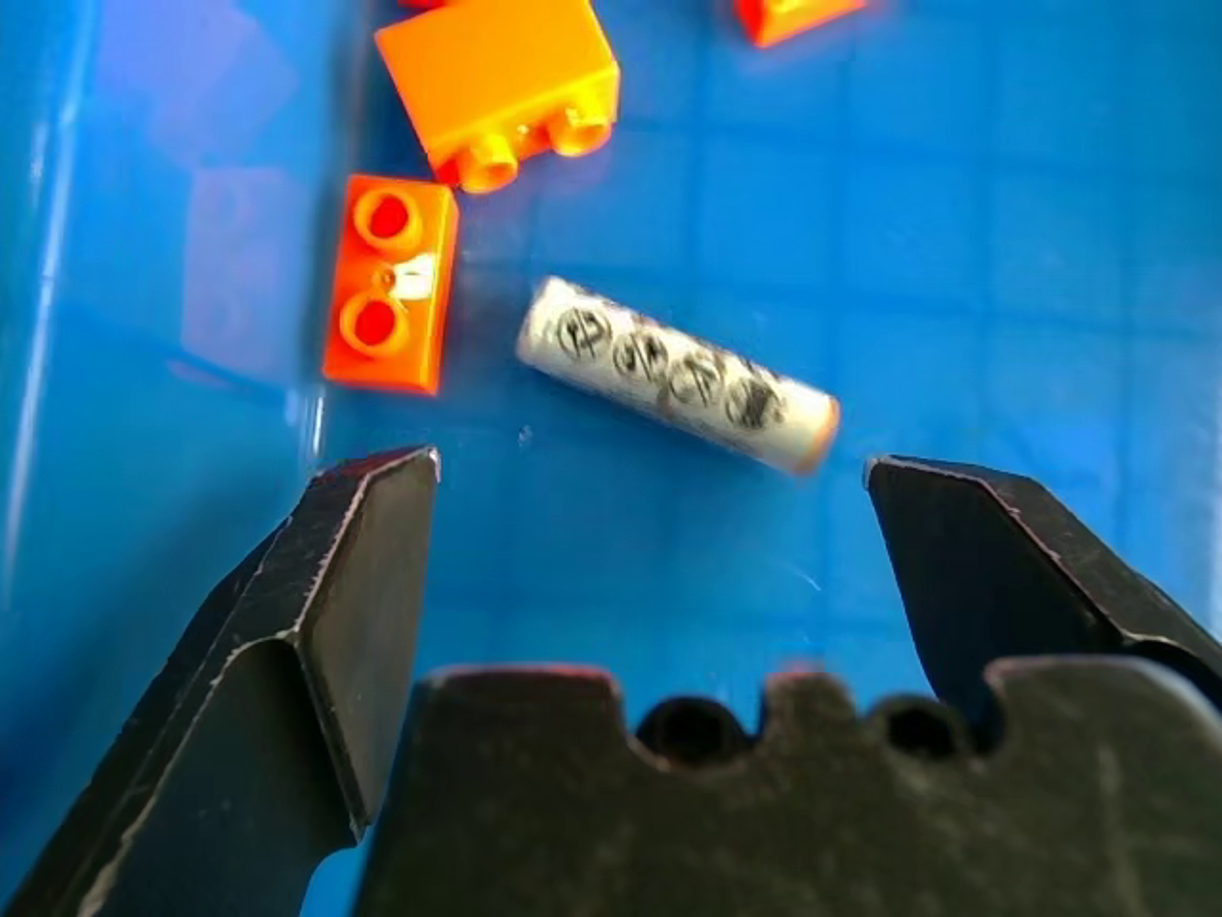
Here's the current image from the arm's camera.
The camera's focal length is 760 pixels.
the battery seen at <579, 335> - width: 1.4 centimetres
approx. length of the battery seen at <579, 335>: 5.2 centimetres
